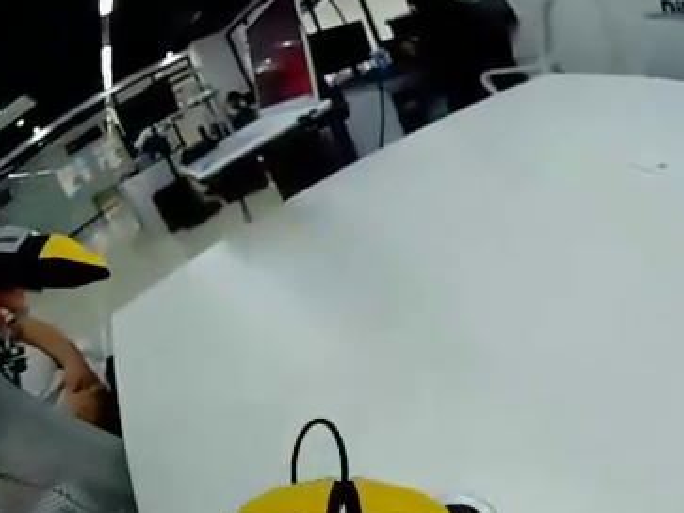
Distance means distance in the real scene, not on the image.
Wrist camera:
- dist the spot at x=445, y=447 to the spot at x=583, y=317: 5 inches
- range to the spot at x=445, y=447: 7 inches
- camera-to-spot at x=536, y=121 distance: 24 inches
- estimated depth of the spot at x=247, y=134: 30 inches
- the spot at x=611, y=276 camera depth: 10 inches
- shallower of the spot at x=628, y=166 and the spot at x=347, y=187: The spot at x=628, y=166
- depth at the spot at x=583, y=317: 9 inches
- distance the spot at x=536, y=121 to the spot at x=628, y=166: 11 inches
